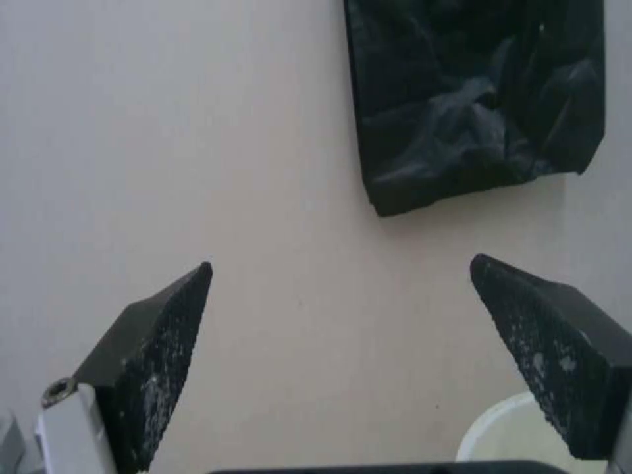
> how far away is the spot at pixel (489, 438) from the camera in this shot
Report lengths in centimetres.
Approximately 28.3 centimetres.
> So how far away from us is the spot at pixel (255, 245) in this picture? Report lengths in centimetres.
The depth is 45.7 centimetres.
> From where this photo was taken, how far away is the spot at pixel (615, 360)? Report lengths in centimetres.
It's roughly 7.1 centimetres from the lens.
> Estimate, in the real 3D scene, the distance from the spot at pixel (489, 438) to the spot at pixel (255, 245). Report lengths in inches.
Just about 12.7 inches.
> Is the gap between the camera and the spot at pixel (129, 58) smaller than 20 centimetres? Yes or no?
no
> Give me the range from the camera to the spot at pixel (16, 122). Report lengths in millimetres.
The spot at pixel (16, 122) sits about 426 millimetres away.
